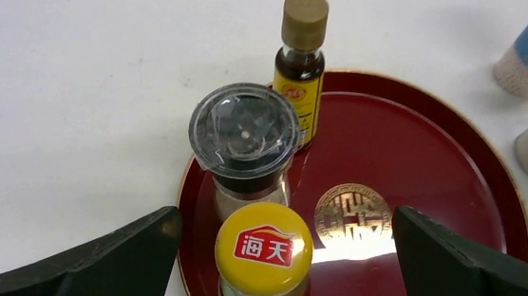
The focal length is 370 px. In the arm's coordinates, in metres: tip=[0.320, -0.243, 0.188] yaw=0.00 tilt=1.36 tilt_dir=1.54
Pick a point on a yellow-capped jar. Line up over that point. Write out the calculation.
Yellow-capped jar: at (263, 249)
Going straight down, the gripper lands at: (285, 215)
Offset right in the picture ≈ -0.009 m
Offset up in the picture ≈ -0.020 m
Picture right, in the arm's axes = (cos(yaw), sin(yaw)) = (cos(0.00), sin(0.00)) = (1.000, 0.000)
Picture up, in the arm's axes = (-sin(yaw), cos(yaw)) = (0.000, 1.000)
Move = offset right × picture right + offset up × picture up = -0.009 × (1.000, 0.000) + (-0.020) × (0.000, 1.000) = (-0.009, -0.020) m
New position = tip + move = (0.320, -0.243) + (-0.009, -0.020) = (0.311, -0.263) m
Length of the move = √((-0.009)² + (-0.020)²) = 0.022 m
Already lined up (within 0.02 m)? 0.022 ≥ 0.02, so no
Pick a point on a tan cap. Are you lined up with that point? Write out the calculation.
Tan cap: at (305, 21)
Going straight down, the gripper lands at: (285, 215)
Offset right in the picture ≈ 0.012 m
Offset up in the picture ≈ 0.130 m
Picture right, in the arm's axes = (cos(yaw), sin(yaw)) = (cos(0.00), sin(0.00)) = (1.000, 0.000)
Picture up, in the arm's axes = (-sin(yaw), cos(yaw)) = (0.000, 1.000)
Move = offset right × picture right + offset up × picture up = 0.012 × (1.000, 0.000) + 0.130 × (0.000, 1.000) = (0.012, 0.130) m
New position = tip + move = (0.320, -0.243) + (0.012, 0.130) = (0.332, -0.113) m
Length of the move = √(0.012² + 0.130²) = 0.131 m
Lined up (within 0.02 m)? 0.131 ≥ 0.02, so no
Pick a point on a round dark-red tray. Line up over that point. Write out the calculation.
Round dark-red tray: at (427, 178)
Going straight down, the gripper lands at: (285, 215)
Offset right in the picture ≈ 0.150 m
Offset up in the picture ≈ 0.106 m
Picture right, in the arm's axes = (cos(yaw), sin(yaw)) = (cos(0.00), sin(0.00)) = (1.000, 0.000)
Picture up, in the arm's axes = (-sin(yaw), cos(yaw)) = (0.000, 1.000)
Move = offset right × picture right + offset up × picture up = 0.150 × (1.000, 0.000) + 0.106 × (0.000, 1.000) = (0.150, 0.106) m
New position = tip + move = (0.320, -0.243) + (0.150, 0.106) = (0.470, -0.137) m
Length of the move = √(0.150² + 0.106²) = 0.184 m
Already lined up (within 0.02 m)? 0.184 ≥ 0.02, so no
